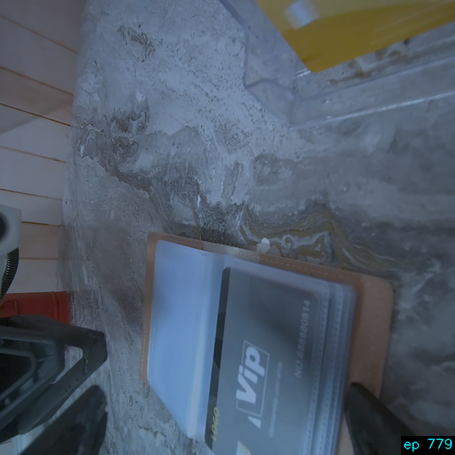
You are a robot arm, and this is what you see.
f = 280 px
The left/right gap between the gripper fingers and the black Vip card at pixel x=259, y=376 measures 16 millimeters to the right.
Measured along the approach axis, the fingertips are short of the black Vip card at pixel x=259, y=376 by 19 millimeters.
